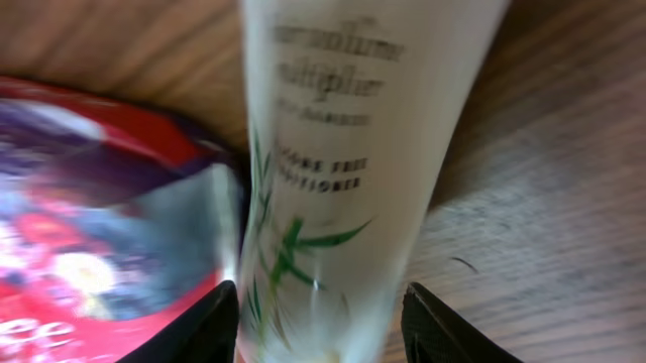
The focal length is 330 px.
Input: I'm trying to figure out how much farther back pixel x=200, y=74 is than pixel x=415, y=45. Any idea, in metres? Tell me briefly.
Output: Roughly 0.026 metres farther from the camera.
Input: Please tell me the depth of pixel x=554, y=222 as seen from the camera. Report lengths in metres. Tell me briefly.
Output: Estimated at 0.097 metres.
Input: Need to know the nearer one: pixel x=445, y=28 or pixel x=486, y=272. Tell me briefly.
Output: Pixel x=445, y=28, by the look of it.
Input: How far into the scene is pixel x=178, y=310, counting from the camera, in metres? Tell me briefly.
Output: It's 0.091 metres away.
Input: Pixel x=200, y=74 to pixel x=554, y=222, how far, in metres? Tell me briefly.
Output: Around 0.118 metres.
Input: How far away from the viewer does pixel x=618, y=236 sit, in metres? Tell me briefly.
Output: 0.094 metres from the camera.
